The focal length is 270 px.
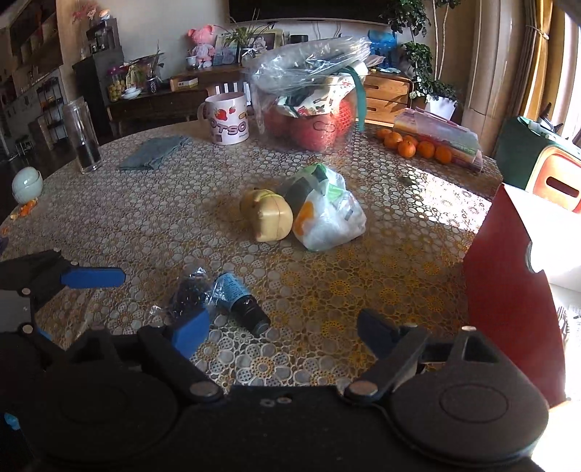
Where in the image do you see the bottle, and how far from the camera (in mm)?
(241,301), 220 mm

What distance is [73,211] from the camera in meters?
0.384

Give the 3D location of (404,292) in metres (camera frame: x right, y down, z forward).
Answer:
(0.119, 0.044, 0.250)

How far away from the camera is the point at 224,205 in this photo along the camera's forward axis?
360 millimetres

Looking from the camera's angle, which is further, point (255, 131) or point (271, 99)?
point (255, 131)

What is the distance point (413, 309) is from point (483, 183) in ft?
1.176

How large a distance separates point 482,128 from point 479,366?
180.1 cm

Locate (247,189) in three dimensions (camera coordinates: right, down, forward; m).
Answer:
(-0.054, -0.085, 0.386)

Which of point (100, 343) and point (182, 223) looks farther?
point (182, 223)

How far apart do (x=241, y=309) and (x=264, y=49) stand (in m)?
2.078

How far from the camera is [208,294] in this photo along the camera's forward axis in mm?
221

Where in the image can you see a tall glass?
[82,138]

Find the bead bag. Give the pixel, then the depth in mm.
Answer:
[191,292], 221 mm

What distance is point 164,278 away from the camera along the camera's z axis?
272 millimetres

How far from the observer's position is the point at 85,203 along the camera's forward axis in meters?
0.397

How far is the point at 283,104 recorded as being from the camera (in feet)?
1.405

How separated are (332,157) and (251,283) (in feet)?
0.966

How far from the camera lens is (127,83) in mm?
1818

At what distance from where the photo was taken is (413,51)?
122.4 centimetres

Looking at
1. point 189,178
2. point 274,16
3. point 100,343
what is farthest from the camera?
point 274,16
